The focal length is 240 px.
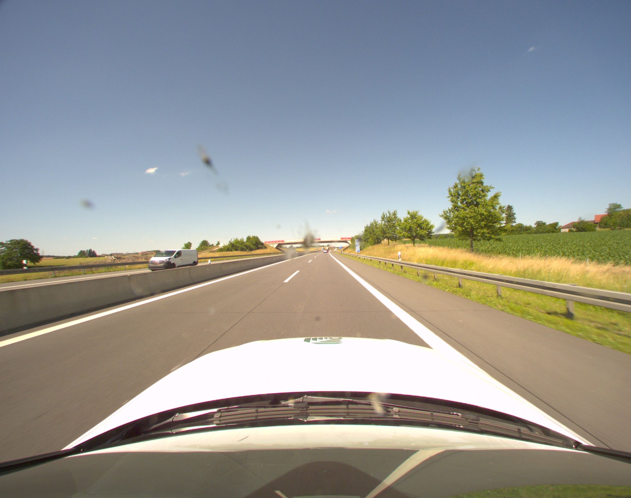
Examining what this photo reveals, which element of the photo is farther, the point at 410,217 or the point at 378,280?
the point at 410,217

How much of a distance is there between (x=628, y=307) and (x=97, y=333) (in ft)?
29.9

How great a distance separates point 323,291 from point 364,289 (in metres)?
1.58

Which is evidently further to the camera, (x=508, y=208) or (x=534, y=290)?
(x=508, y=208)

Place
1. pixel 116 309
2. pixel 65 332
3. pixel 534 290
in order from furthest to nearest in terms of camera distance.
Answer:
1. pixel 116 309
2. pixel 534 290
3. pixel 65 332

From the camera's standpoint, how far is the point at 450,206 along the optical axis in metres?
20.8

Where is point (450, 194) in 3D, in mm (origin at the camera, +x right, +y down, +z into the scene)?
(12459, -5010, 22592)

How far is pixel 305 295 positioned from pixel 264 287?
2.54 m

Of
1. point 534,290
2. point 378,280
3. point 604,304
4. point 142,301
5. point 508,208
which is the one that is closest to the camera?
point 604,304

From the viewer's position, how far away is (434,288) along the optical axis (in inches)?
340

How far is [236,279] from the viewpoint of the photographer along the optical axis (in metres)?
12.7

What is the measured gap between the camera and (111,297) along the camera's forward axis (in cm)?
707

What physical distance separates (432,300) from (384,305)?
156cm

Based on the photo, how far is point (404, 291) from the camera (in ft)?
27.5

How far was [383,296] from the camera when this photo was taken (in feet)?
25.4

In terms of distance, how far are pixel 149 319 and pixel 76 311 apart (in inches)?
91.5

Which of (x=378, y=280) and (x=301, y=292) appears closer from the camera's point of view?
(x=301, y=292)

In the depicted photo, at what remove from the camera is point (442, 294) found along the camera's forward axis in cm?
766

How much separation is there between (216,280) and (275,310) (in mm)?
7909

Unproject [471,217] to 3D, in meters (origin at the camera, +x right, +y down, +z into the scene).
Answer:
(12.58, -2.44, 19.54)

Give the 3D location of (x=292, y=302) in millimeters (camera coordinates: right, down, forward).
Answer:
(-784, 1551, 6720)

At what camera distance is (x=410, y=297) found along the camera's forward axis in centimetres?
730

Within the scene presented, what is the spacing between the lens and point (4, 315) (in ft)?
15.5
